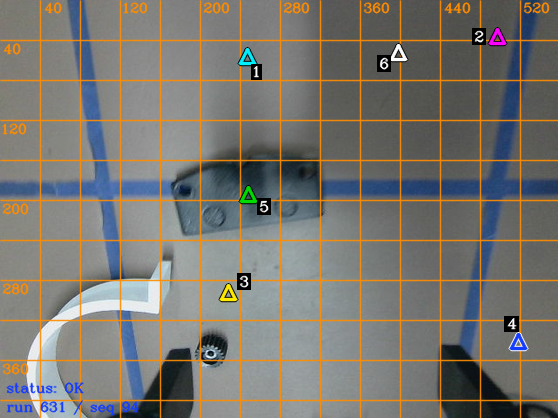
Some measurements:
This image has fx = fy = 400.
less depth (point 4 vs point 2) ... Point 2
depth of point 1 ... 22.4 centimeters
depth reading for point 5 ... 24.1 centimeters
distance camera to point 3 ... 27.8 centimeters
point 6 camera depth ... 21.9 centimeters
